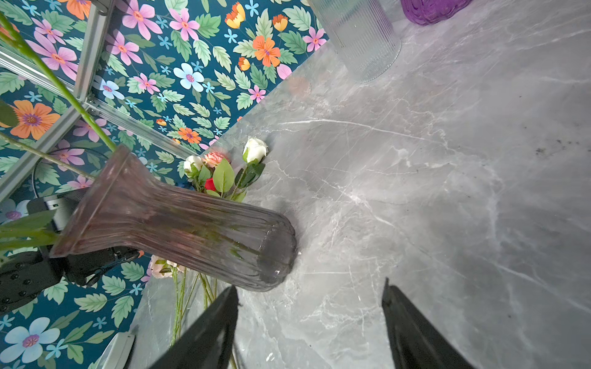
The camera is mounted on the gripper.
How far is the white rosebud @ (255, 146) from the fingertips along the camera's axes (x right, y down, z forward)? Express x, y, z in centimetres as the signed offset from the fingertips to it. -11.2, -11.3, 34.4
Express the vase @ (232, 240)'s location in a fingertip-centered frame whose axes match the camera (x right, y down, z forward). Units: centimetres. -8.5, 1.6, 14.0
